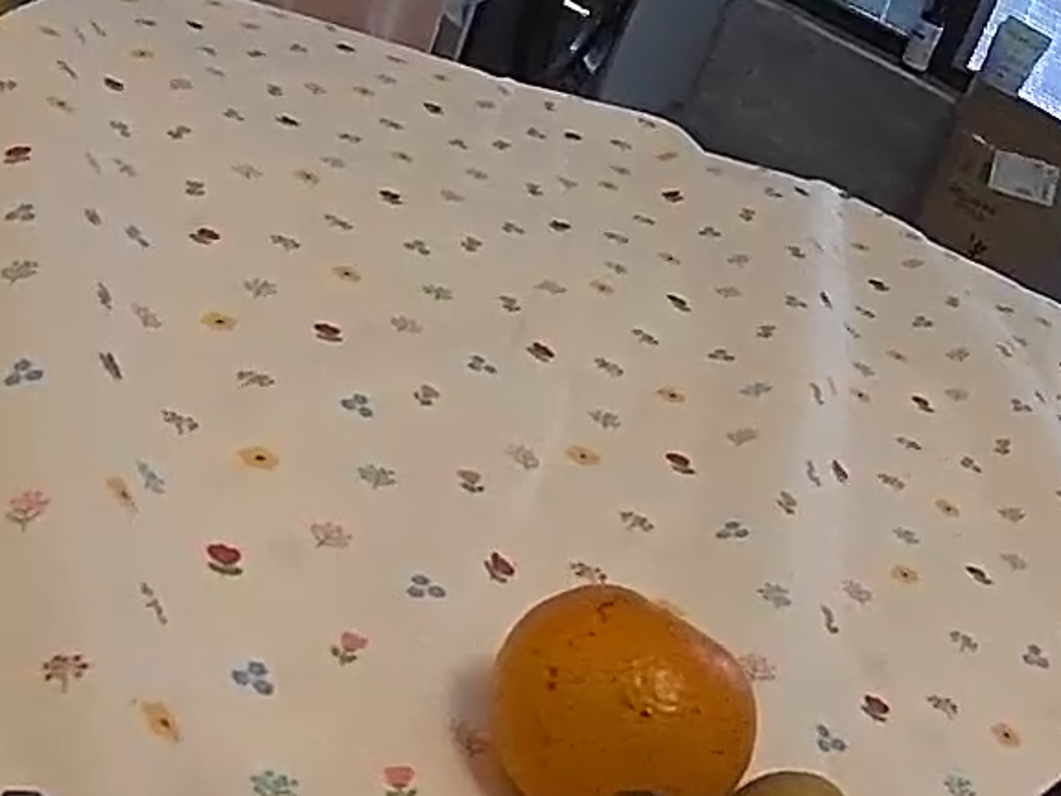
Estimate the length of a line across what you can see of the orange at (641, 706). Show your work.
Real size ≈ 4.3 cm
Edges: (492, 706), (754, 706)
Size in pixels = 754 - 492 = 262 px
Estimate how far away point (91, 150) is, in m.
0.343
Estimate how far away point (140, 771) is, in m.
0.191
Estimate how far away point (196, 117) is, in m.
0.392
